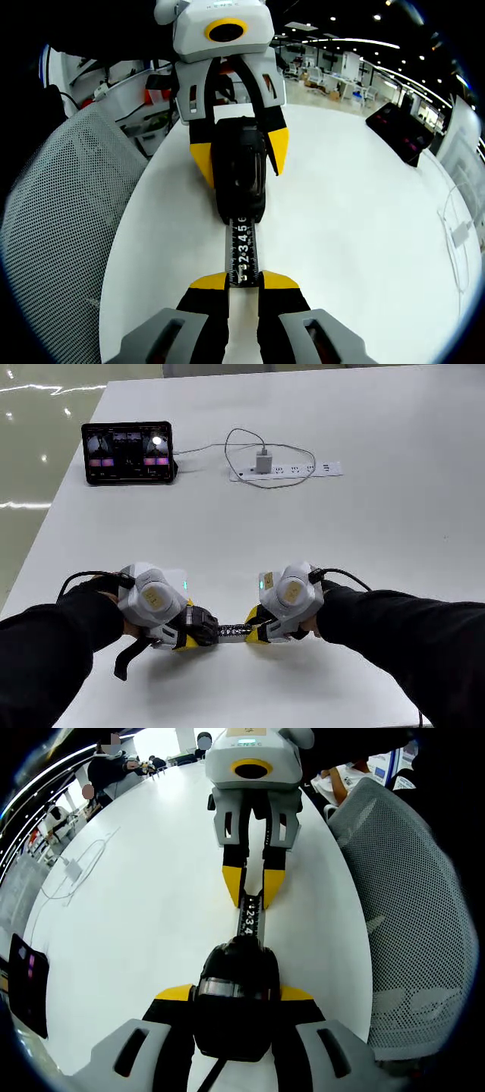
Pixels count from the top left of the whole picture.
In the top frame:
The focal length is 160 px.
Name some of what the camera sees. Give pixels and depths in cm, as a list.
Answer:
- tape measure (239, 170): 12.8 cm

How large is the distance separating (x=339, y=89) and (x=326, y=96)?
0.412 metres

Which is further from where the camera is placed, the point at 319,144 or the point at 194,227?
the point at 319,144

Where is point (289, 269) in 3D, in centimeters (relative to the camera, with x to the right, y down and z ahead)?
(4.3, 7.1, 13.1)

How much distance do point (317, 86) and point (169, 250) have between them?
413.2 cm

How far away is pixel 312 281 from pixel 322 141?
0.256m

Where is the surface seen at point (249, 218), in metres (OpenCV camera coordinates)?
(0.006, 0.025, 0.155)

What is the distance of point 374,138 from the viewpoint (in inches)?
12.27

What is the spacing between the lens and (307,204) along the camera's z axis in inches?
7.07

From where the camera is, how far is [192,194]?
0.655 feet

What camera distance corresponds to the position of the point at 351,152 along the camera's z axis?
0.257 meters

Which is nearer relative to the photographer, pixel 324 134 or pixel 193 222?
pixel 193 222

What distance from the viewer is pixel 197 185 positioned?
0.691 ft

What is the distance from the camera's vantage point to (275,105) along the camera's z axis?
131 millimetres

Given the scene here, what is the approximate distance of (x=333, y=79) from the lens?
2582mm

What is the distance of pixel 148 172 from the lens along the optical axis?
0.782ft

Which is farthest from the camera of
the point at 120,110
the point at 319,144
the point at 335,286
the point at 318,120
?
the point at 120,110

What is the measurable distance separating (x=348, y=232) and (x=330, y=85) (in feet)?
13.269
